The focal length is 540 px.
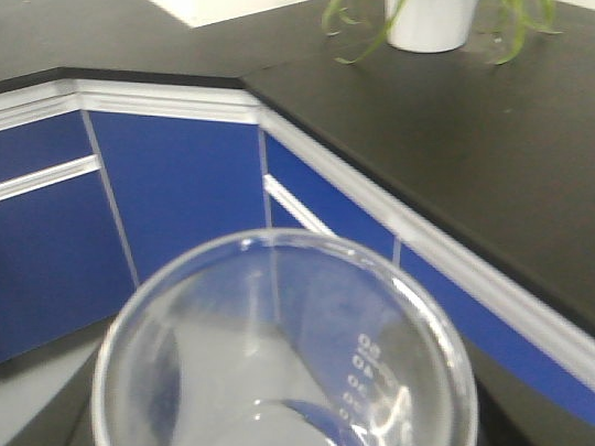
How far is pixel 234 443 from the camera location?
0.374 feet

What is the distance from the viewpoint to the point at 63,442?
80mm

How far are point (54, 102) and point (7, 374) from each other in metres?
0.79

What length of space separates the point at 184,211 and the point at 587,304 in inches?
34.50

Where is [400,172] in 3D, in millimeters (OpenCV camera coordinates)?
(132, -65, 703)

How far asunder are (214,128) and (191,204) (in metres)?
0.21

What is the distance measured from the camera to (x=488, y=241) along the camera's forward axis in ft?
1.92

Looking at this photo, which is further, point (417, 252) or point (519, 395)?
point (417, 252)

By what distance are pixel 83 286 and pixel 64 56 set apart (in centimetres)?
56.0

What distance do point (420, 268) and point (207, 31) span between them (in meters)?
0.71

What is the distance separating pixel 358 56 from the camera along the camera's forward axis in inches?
39.69

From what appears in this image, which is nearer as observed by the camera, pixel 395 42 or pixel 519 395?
pixel 519 395

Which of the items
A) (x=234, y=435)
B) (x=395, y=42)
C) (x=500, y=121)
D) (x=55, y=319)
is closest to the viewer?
(x=234, y=435)

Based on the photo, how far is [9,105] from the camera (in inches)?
39.64

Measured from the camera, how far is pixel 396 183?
0.69 meters

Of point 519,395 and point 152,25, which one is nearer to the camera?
point 519,395

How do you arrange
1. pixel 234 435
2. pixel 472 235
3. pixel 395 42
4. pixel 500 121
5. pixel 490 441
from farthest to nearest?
1. pixel 395 42
2. pixel 500 121
3. pixel 472 235
4. pixel 234 435
5. pixel 490 441

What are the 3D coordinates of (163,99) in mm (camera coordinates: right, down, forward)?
(-254, -235, 1034)

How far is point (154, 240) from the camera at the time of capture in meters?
1.29

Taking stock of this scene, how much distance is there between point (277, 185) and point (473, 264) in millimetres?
518

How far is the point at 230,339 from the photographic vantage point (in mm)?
117

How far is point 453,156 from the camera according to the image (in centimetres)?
73.0

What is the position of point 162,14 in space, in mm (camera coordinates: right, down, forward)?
(-309, -477, 1246)
